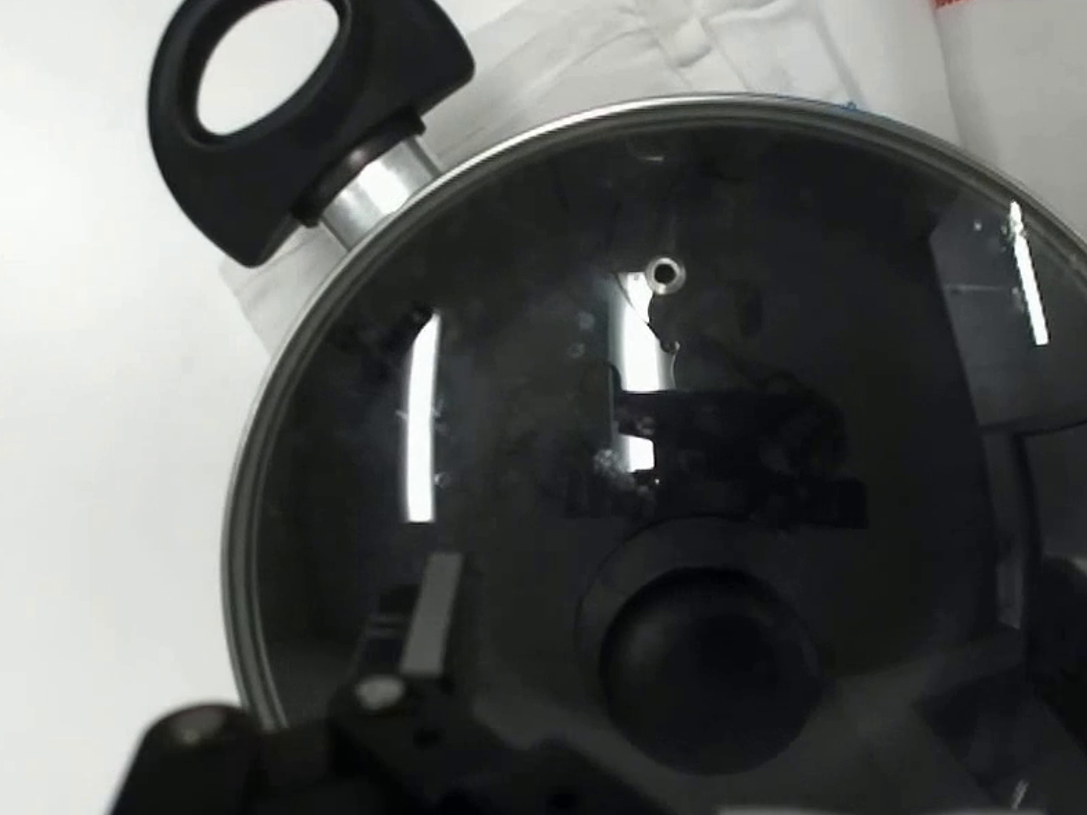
Does a 0.7 inches opening suffice to grasp the knob across its width? Return a boolean.
Answer: false
